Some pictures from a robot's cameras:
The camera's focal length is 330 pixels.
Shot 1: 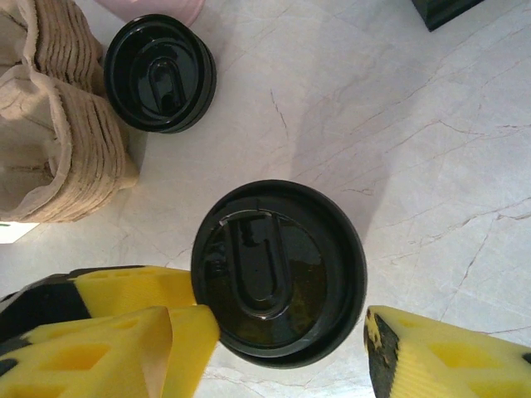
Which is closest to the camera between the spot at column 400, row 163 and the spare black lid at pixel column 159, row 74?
the spot at column 400, row 163
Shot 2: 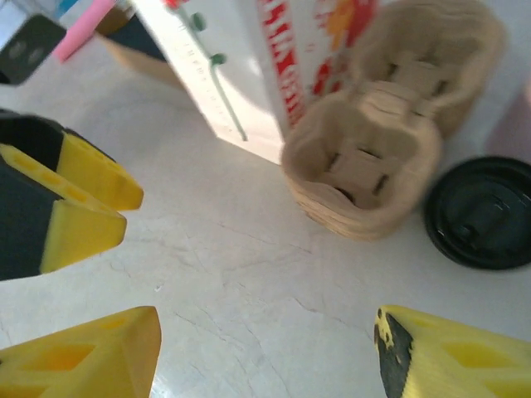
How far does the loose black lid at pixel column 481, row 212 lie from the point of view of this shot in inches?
about 10 inches
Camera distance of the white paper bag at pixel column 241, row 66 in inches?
about 9 inches
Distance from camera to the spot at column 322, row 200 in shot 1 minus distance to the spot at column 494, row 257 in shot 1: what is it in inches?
about -3 inches
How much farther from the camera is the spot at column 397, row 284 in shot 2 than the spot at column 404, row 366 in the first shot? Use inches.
9 inches
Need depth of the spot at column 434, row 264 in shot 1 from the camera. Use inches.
about 8 inches
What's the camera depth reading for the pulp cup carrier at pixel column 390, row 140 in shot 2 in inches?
about 11 inches
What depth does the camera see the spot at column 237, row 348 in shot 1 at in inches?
about 5 inches
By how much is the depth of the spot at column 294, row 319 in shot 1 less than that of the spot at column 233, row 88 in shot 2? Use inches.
5 inches
